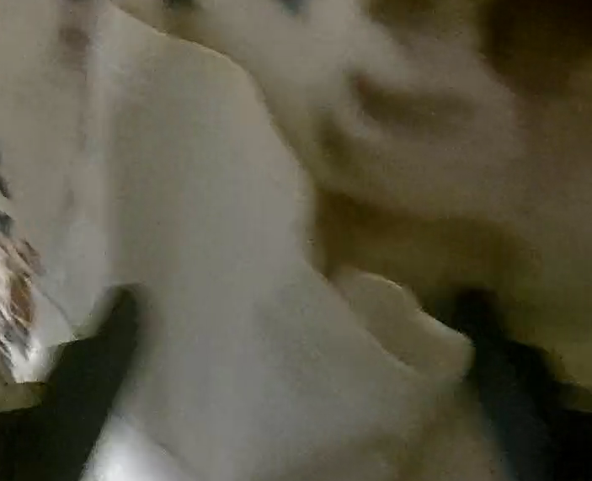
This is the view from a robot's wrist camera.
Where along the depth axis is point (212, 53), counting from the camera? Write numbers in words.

twelve centimetres

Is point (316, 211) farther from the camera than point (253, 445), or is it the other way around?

point (253, 445)

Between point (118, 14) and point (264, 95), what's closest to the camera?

point (264, 95)

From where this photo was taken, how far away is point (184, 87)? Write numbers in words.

twelve centimetres

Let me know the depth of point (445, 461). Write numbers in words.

eleven centimetres

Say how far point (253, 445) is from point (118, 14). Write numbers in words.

fourteen centimetres

